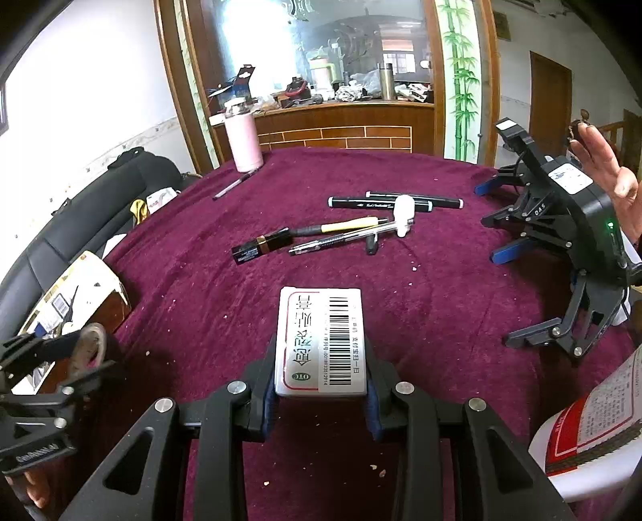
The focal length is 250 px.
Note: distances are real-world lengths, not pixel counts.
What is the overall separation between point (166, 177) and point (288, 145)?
77.9 cm

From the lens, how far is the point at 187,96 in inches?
44.03

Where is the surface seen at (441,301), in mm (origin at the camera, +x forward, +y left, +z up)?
(204, -114, -23)

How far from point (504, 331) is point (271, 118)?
1.236 meters

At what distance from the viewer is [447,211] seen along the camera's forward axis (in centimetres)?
30.9

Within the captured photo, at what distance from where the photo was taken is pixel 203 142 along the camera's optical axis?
1.389 metres

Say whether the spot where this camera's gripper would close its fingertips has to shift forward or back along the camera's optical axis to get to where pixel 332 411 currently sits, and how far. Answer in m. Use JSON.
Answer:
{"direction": "forward", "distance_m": 0.023}

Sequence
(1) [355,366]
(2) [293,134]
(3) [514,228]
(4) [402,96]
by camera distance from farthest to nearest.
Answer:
1. (2) [293,134]
2. (4) [402,96]
3. (3) [514,228]
4. (1) [355,366]

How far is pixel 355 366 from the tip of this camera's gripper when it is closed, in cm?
4.4

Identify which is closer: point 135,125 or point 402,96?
point 402,96

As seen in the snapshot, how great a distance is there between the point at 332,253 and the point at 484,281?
0.555 feet

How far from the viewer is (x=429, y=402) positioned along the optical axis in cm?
6.7

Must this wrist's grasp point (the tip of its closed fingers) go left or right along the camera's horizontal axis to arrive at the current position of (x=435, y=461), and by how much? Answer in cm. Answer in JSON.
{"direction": "right", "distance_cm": 2.9}

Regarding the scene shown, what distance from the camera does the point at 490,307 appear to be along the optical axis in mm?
188

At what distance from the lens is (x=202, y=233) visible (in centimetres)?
34.3

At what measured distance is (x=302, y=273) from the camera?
25.6 centimetres

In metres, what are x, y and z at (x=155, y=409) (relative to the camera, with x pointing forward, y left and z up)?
(0.059, 0.053, -0.044)

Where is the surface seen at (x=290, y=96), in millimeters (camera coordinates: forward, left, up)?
(966, 133, 887)

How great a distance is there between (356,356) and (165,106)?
77.46 inches

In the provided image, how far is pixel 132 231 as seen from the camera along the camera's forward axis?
1.337 ft

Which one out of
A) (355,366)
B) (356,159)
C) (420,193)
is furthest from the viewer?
(356,159)

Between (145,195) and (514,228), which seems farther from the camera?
(145,195)

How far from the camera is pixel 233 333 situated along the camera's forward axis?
0.692 feet

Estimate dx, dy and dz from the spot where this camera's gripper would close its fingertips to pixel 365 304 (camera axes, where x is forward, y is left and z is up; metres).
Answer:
(0.087, -0.042, 0.012)

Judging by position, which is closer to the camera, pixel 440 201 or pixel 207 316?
pixel 207 316

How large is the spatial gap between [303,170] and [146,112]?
154.8 cm

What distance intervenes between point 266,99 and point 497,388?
1372 mm
